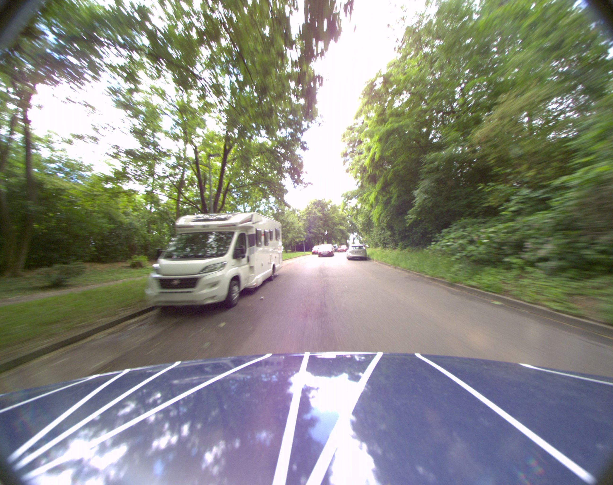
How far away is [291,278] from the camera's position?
10.6m

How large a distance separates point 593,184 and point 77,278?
18.5m

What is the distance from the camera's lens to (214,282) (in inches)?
194

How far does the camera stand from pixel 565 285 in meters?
4.73

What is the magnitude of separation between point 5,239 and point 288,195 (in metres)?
14.3

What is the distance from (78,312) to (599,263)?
11.6m

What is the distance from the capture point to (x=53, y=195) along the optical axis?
43.3 feet

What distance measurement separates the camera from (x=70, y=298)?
751 cm

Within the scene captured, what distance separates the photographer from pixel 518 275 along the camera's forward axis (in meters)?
5.83

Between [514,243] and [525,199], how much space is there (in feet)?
5.18

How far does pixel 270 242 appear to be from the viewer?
9254mm

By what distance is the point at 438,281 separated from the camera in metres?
7.85

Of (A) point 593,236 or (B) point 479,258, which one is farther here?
(B) point 479,258

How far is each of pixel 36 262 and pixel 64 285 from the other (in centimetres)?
550

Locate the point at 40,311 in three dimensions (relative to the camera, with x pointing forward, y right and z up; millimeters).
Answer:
(5838, -7245, -1793)

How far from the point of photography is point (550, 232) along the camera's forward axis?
18.0ft

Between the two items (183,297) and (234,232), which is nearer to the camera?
(183,297)

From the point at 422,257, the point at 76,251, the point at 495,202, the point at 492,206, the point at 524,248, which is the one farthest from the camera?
the point at 76,251

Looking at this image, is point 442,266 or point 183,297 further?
point 442,266

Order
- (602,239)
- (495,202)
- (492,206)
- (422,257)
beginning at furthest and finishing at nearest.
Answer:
1. (422,257)
2. (495,202)
3. (492,206)
4. (602,239)

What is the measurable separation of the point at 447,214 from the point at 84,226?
20568 mm

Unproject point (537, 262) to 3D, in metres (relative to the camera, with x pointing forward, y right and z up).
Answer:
(5.39, 5.75, -0.43)

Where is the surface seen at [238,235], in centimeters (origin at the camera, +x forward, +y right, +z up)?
(634, -203, 29)
